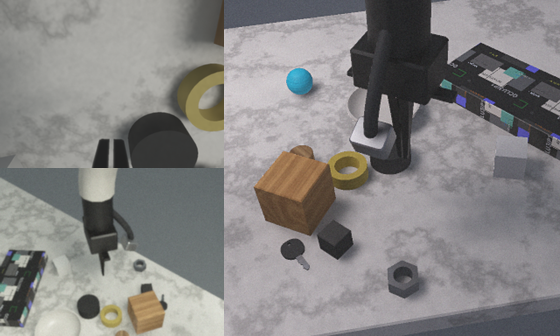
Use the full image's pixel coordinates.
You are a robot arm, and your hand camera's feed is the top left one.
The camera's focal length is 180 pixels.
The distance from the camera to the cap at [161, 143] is six inches.
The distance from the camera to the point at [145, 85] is six inches.
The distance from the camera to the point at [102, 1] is five inches.
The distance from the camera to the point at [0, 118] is six inches.
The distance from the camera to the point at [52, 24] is five inches.
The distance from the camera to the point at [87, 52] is six inches.
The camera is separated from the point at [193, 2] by five inches.
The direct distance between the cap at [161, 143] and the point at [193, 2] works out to four inches.
